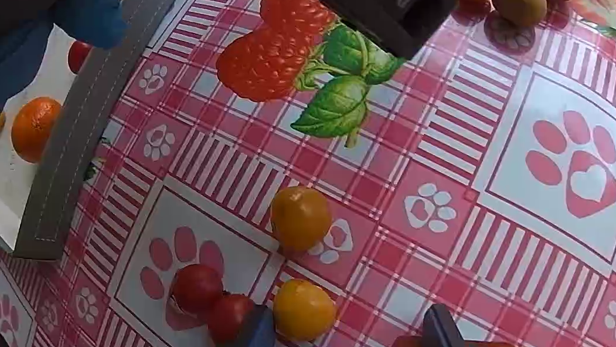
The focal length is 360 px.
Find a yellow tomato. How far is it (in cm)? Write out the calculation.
Position in the image: (302, 308)
Opposite edges: (275, 298), (331, 326)
Span in the image = √((331 − 275)² + (326 − 298)²) = 63 px
Physical span ≈ 2.2 cm
Depth = focal length × physical span / span in the image = 360 × 2.2 / 63 = 12.6 cm
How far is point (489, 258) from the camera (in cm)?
12.7
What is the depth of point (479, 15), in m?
0.142
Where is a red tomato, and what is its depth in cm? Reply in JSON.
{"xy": [224, 321], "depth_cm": 12.5}
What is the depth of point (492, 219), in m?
0.129
